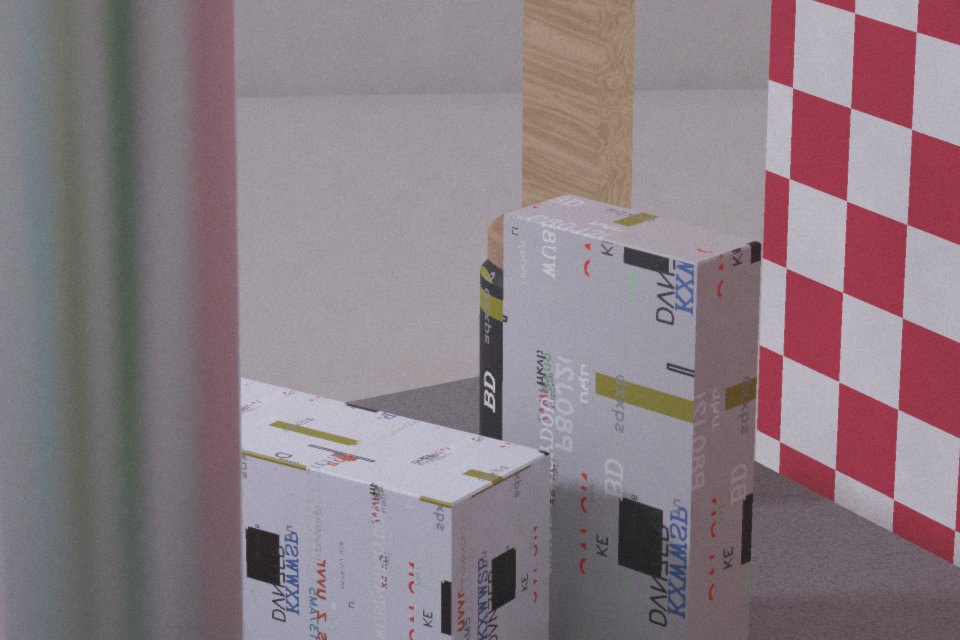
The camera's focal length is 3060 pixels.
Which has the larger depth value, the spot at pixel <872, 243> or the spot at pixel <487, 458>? The spot at pixel <872, 243> is the more distant one.
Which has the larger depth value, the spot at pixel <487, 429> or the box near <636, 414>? The spot at pixel <487, 429> is the more distant one.
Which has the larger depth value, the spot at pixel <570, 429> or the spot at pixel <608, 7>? The spot at pixel <608, 7> is the more distant one.
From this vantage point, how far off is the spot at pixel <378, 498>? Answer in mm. 1099 mm, roughly.
